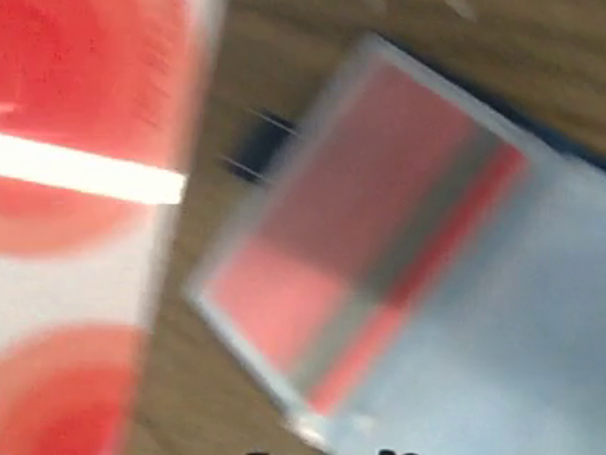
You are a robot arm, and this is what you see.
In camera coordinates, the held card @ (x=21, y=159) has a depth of 10 centimetres.
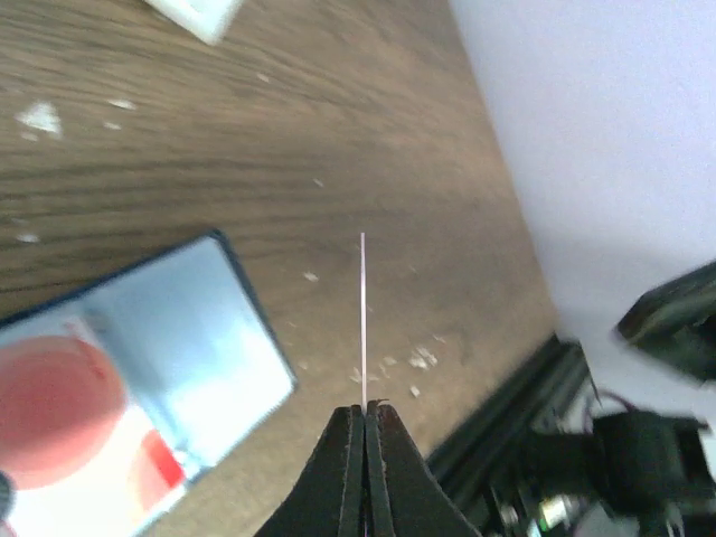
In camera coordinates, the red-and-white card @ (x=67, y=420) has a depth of 17 centimetres.
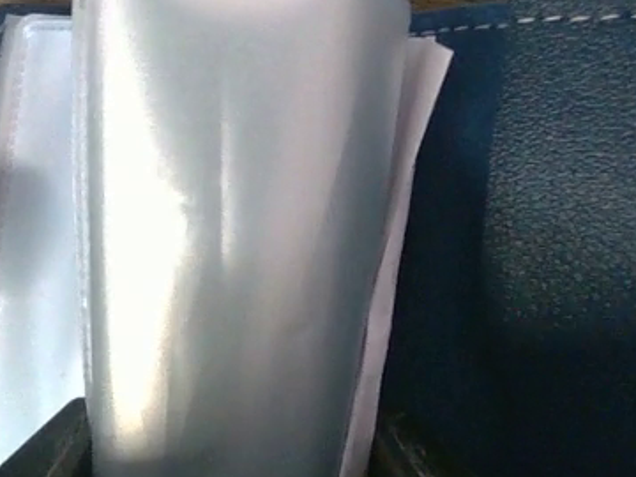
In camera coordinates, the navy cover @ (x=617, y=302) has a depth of 9 centimetres.
